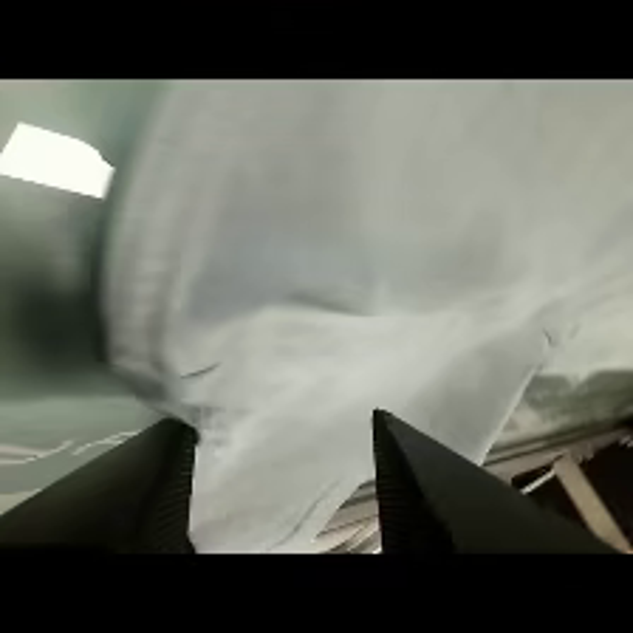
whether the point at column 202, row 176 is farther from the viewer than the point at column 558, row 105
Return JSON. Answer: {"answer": false}
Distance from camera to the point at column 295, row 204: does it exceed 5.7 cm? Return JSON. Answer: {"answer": true}
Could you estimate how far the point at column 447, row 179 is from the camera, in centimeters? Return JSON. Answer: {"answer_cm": 14.8}
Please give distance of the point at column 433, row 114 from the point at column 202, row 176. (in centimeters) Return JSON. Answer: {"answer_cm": 4.7}
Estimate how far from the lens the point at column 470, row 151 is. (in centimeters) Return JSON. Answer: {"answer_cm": 14.4}
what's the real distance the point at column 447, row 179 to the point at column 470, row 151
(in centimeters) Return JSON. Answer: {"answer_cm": 0.8}
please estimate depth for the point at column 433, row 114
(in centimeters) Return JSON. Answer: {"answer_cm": 12.9}
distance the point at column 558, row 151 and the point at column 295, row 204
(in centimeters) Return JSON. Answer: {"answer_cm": 7.2}
